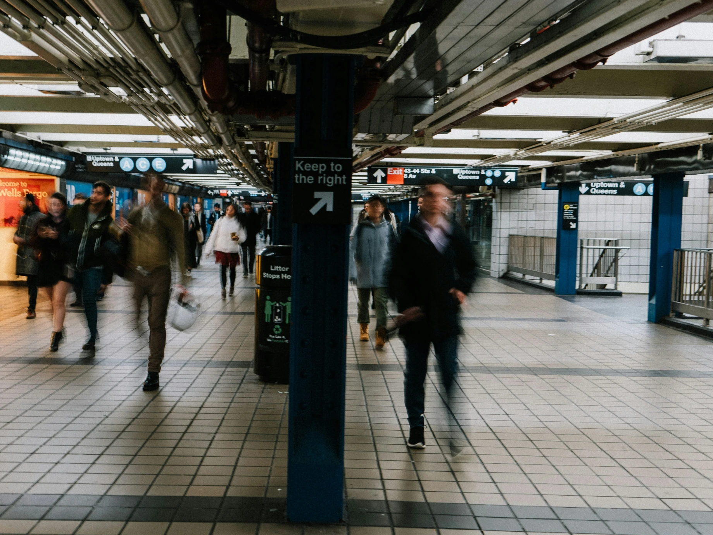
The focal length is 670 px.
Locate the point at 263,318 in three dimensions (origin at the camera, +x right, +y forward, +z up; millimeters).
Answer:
(-881, 6332, -481)

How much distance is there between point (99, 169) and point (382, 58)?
9.12 m

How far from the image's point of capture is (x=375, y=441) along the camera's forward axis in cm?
482

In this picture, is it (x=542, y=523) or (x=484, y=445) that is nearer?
(x=542, y=523)

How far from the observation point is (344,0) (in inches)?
117

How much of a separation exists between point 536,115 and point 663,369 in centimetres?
340

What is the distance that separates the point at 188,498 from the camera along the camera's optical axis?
12.0ft

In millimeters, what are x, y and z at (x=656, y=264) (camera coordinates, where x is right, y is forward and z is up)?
(5076, 11832, 58)

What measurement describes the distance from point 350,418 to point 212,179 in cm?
1887

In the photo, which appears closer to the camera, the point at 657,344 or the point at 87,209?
the point at 87,209

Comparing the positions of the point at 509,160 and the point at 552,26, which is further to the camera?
the point at 509,160

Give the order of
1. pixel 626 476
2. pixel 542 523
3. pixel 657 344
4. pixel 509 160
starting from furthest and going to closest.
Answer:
pixel 509 160 > pixel 657 344 > pixel 626 476 > pixel 542 523

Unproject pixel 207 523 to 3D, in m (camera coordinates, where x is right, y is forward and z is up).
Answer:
(-0.76, 3.37, -1.30)

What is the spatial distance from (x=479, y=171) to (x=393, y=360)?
834 cm

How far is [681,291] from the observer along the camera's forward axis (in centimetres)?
1138

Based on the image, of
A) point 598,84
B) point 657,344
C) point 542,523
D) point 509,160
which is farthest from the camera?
point 509,160

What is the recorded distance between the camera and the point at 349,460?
14.5 feet

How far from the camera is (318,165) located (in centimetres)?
351

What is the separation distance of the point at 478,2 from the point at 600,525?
2.70m

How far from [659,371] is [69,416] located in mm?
6064

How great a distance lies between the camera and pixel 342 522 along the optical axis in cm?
350

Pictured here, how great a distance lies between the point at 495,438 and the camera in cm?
498

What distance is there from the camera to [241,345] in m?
8.23
